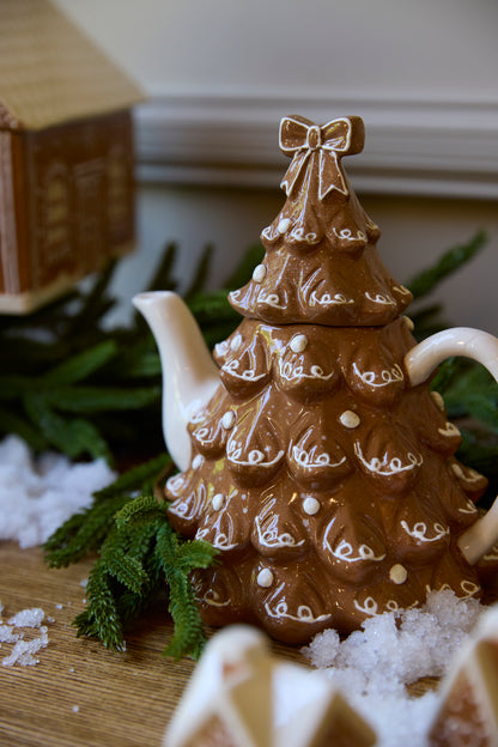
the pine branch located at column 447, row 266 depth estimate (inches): 22.8
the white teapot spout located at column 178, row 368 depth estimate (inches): 18.7
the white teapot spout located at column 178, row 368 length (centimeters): 7.1
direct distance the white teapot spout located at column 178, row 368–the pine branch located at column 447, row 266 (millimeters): 173
